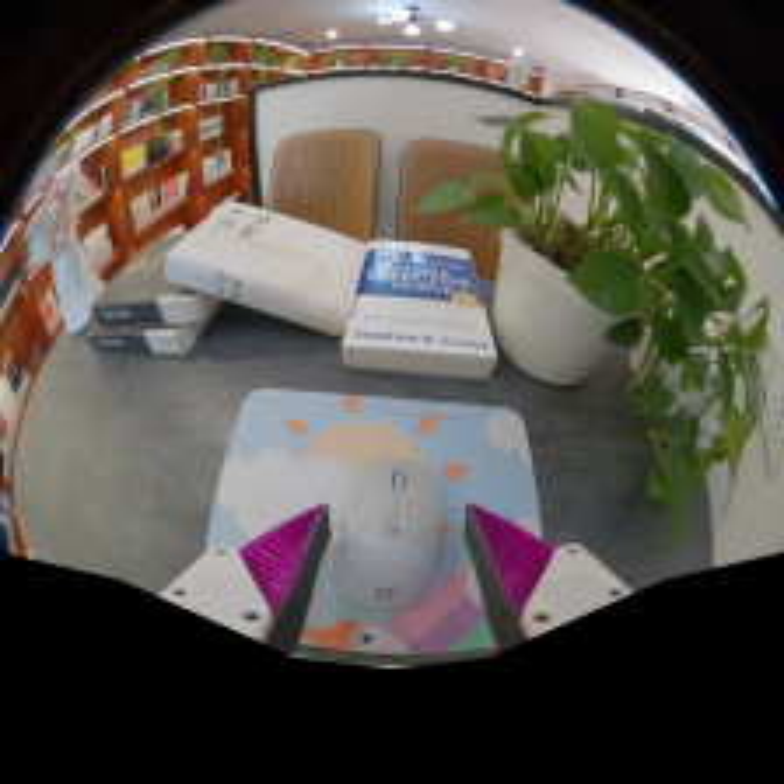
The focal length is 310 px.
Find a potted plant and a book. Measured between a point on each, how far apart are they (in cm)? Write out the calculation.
Potted plant: pixel (631, 278), depth ≈ 11.7 cm
Book: pixel (418, 309), depth ≈ 30.0 cm
Difference in the image plane ≈ 10.5 cm
Depth difference = 30.0 - 11.7 = 18.3 cm
Straight-line distance = sqrt(difference in the image plane^2 + depth difference^2) = sqrt(10.5^2 + 18.3^2) = 21.1 cm
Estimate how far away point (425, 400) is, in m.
0.269
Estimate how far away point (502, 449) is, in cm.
24.3
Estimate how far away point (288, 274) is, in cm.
27.9
